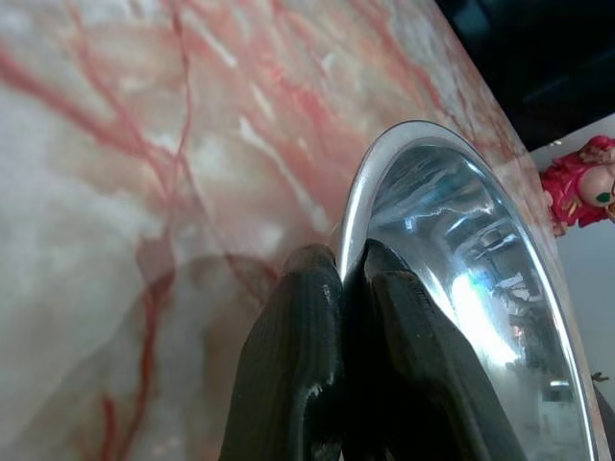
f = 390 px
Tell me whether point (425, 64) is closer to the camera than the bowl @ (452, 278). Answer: No
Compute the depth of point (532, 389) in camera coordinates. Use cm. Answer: Maybe 20 centimeters.
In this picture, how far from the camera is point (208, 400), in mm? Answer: Roughly 128 millimeters.
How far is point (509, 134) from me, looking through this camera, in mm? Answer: Estimated at 741 millimeters.
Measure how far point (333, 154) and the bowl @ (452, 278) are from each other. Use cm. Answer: Approximately 10 centimeters.
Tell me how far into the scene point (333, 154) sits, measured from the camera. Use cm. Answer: That's 25 centimeters.
